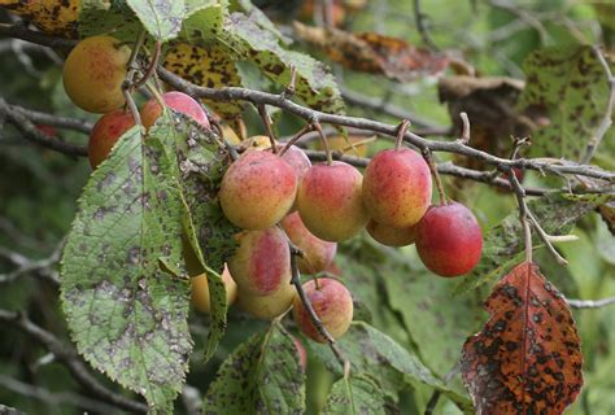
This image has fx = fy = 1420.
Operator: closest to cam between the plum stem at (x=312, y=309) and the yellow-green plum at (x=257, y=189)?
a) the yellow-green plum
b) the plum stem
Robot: a
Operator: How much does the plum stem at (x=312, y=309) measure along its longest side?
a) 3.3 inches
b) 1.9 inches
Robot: b
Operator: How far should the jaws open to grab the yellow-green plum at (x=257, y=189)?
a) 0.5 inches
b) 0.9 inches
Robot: b
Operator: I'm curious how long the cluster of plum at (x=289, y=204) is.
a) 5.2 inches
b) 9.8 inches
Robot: a
